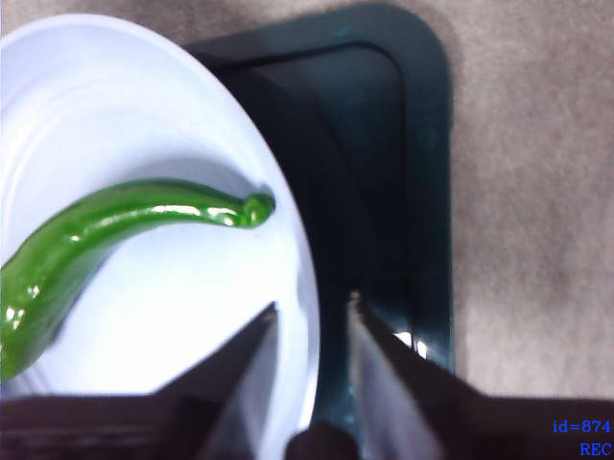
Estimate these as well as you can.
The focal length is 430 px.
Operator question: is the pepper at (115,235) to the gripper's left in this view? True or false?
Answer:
True
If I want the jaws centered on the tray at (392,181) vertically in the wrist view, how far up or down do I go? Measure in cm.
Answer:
3.7 cm up
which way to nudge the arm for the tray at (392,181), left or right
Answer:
Right
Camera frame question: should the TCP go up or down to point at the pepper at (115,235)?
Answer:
Up
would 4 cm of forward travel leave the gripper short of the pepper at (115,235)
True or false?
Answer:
False
